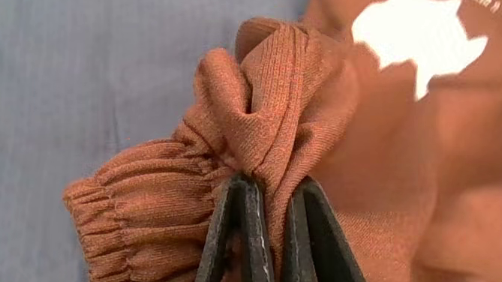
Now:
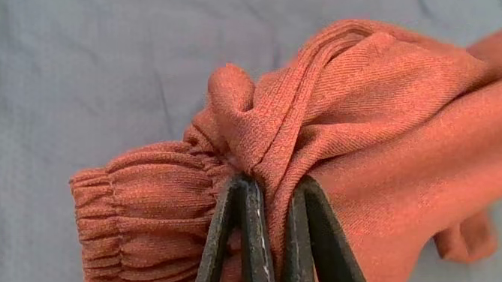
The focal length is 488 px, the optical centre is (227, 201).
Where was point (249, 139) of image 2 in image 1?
moved
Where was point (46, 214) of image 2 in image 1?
out of view
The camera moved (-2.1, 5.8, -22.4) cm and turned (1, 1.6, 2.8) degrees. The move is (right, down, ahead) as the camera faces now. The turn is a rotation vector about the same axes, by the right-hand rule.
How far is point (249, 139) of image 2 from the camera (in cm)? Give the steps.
Same point in image 1: it moved, so can't triangulate
Estimated depth: about 12.7 cm
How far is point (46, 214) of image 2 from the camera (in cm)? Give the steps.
Same point in image 1: out of view, so can't triangulate
Estimated depth: about 40.7 cm
